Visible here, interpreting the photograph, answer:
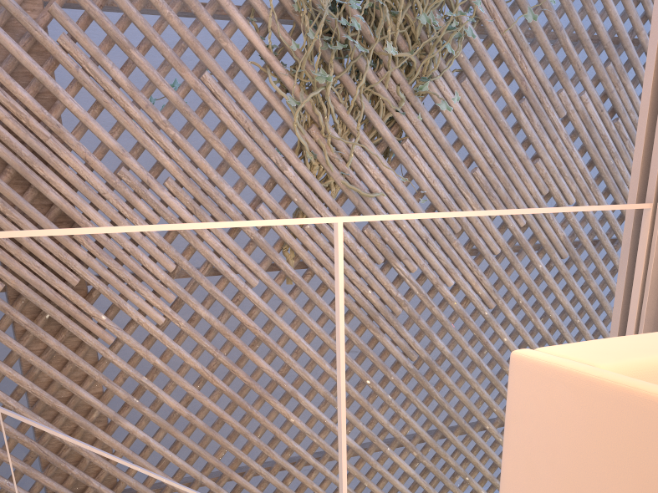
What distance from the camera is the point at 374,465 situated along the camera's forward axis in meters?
2.78

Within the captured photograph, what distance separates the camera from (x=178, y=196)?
240 centimetres

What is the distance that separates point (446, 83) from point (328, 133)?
0.52m

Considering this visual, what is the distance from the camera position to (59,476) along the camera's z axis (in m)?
2.29

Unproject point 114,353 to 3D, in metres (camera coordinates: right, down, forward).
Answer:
(-0.72, 0.34, 2.31)

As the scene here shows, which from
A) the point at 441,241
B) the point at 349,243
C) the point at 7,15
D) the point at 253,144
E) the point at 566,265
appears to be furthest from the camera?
the point at 566,265

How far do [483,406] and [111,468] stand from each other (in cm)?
296

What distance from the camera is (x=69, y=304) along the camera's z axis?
2238mm

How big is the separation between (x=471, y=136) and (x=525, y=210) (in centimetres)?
177

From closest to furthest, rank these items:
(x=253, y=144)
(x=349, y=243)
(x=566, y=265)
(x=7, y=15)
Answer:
(x=7, y=15)
(x=253, y=144)
(x=349, y=243)
(x=566, y=265)

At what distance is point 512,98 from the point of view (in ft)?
9.76

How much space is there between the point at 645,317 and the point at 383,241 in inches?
62.9

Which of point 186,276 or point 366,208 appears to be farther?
point 366,208

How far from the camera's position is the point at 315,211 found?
8.60 feet

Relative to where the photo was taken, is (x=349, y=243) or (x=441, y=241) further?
(x=441, y=241)

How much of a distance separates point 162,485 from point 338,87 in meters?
1.54

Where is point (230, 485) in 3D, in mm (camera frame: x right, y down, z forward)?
(-604, 1402, 3995)

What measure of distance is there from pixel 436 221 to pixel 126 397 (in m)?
1.36

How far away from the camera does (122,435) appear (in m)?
3.77

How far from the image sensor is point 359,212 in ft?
9.08

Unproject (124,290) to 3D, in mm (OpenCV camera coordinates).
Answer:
(-663, 139, 2311)

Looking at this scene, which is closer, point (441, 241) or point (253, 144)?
point (253, 144)

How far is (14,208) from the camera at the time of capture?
7.31 ft
